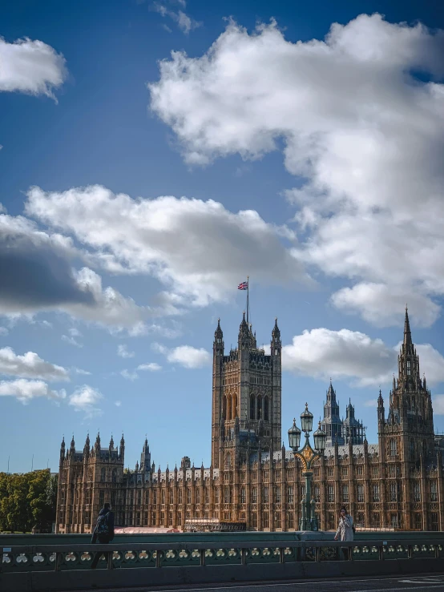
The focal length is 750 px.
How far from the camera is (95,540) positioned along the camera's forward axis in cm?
2827

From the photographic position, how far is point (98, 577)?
26.9 metres

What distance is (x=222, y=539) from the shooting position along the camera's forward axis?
35438 mm

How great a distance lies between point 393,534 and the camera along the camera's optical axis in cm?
4088

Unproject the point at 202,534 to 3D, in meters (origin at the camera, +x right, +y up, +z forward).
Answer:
(-0.91, -11.09, 34.78)

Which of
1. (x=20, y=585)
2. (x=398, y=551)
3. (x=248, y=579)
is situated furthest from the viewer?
(x=398, y=551)

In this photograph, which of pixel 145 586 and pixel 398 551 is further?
pixel 398 551

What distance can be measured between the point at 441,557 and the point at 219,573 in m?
12.6

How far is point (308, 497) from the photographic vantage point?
4150 cm

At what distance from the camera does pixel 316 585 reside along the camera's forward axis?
2742 centimetres

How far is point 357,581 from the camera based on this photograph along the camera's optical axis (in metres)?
29.4

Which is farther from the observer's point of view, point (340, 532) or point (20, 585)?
point (340, 532)

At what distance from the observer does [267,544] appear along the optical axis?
30.2 meters

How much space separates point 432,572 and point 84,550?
1743 centimetres

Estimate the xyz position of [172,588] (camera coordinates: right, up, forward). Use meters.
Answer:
(-1.75, -10.41, 26.66)

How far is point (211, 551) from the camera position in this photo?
30.7 m

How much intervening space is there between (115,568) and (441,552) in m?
17.4

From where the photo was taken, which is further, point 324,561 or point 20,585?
point 324,561

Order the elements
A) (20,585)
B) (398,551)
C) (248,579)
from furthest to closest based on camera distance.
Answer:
(398,551) > (248,579) > (20,585)

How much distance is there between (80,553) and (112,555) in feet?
4.33

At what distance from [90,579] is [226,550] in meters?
6.33

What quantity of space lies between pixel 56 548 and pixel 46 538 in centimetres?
612

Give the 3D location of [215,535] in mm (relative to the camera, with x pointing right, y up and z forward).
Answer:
(-315, -11072, 34625)
